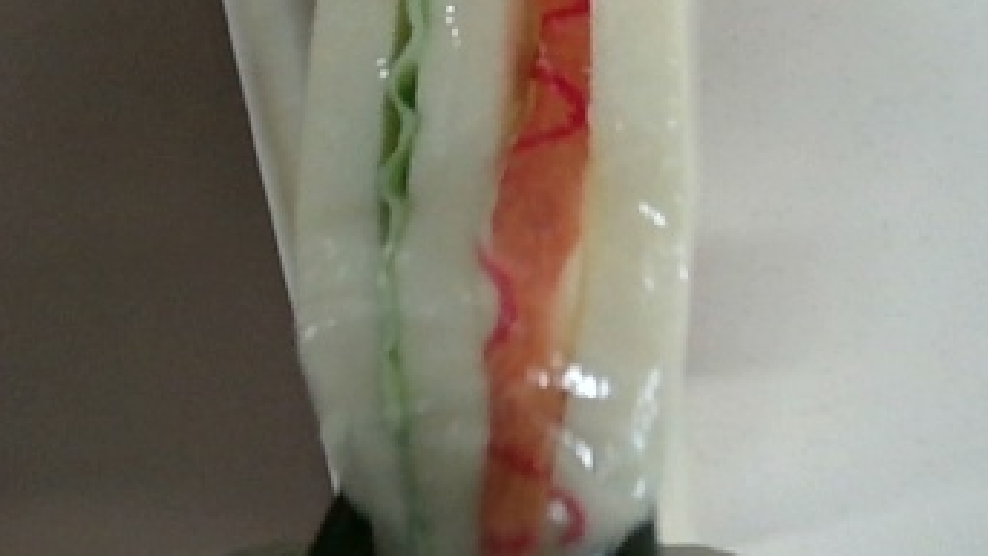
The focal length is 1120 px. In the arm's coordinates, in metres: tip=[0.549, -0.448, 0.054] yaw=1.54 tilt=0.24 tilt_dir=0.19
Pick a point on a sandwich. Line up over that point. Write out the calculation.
Sandwich: pixel (499, 295)
Spot straight below the gripper: (509, 494)
Error right in the picture ≈ 0.001 m
Error up in the picture ≈ 0.047 m
Picture right, in the arm's axes = (cos(yaw), sin(yaw)) = (cos(1.54), sin(1.54)) = (0.031, 1.000)
Picture up, in the arm's axes = (-sin(yaw), cos(yaw)) = (-1.000, 0.031)
Move = error right × picture right + error up × picture up = 0.001 × (0.031, 1.000) + 0.047 × (-1.000, 0.031) = (-0.047, 0.002) m
Target = tip + move = (0.549, -0.448) + (-0.047, 0.002) = (0.502, -0.446) m
Distance to move = √((-0.047)² + 0.002²) = 0.047 m
Already lined up (within 0.02 m)? 0.047 ≥ 0.02, so no
